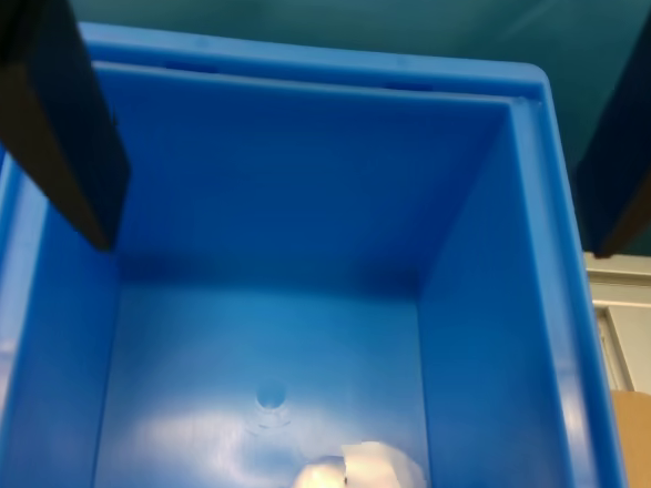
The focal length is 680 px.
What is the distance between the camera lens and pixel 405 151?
23.5cm

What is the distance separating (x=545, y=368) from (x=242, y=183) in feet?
0.411

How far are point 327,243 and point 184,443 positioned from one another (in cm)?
9.9

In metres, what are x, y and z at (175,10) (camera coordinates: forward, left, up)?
(0.386, 0.083, 0.130)

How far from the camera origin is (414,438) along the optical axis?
0.929 ft

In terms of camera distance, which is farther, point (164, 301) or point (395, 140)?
point (164, 301)

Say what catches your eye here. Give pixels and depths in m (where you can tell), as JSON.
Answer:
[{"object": "cotton packet", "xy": [354, 481]}, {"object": "bin", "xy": [494, 316], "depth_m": 0.220}]

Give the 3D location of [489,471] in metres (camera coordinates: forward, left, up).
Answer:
(0.219, -0.052, -0.073)

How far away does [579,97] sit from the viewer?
17.46 inches

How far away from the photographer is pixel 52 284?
0.186 meters

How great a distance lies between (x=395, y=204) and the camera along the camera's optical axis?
0.870 feet

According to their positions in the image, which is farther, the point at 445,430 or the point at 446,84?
the point at 445,430

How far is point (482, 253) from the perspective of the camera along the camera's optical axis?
234 mm

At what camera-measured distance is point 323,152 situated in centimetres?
23.6

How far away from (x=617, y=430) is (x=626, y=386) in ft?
0.637

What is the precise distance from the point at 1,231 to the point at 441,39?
0.995 ft

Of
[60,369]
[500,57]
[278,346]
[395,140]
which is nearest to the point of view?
[60,369]

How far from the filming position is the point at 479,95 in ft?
0.704
